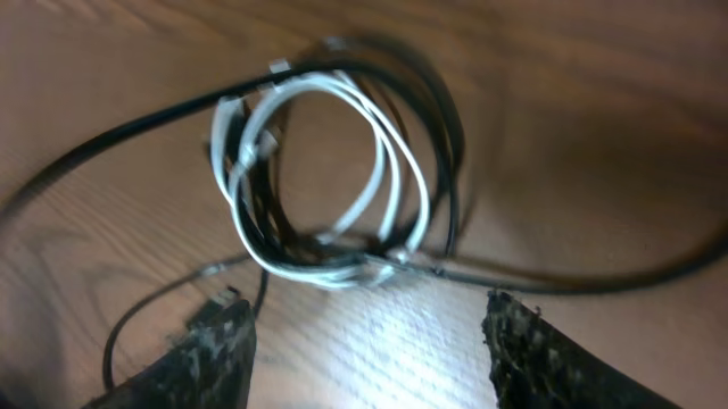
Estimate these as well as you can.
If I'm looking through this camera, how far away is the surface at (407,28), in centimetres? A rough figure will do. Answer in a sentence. The distance from the camera to the surface at (407,28) is 20 cm.
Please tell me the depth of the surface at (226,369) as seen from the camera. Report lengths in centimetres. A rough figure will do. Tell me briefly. The surface at (226,369) sits 8 cm from the camera.
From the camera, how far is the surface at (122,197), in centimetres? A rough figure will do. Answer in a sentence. The surface at (122,197) appears at a camera distance of 30 cm.
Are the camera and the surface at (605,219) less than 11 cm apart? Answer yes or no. no
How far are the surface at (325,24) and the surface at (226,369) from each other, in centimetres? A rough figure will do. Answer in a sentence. The vector from the surface at (325,24) to the surface at (226,369) has a length of 20 cm.
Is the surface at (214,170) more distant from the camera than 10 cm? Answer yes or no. yes
